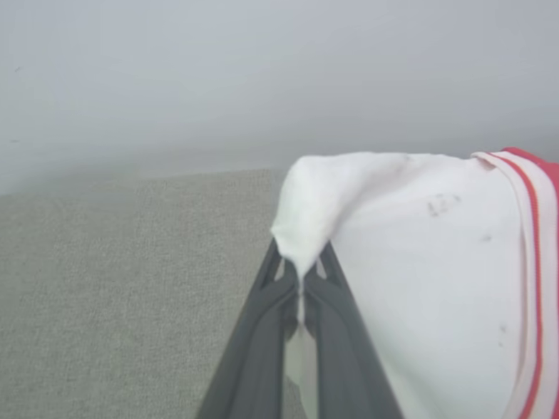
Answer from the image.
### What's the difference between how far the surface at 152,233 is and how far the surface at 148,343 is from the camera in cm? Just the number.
7.4

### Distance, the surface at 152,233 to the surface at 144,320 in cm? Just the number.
8.9

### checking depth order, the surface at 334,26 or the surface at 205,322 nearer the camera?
surface at 205,322

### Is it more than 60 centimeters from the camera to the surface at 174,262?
Nope.

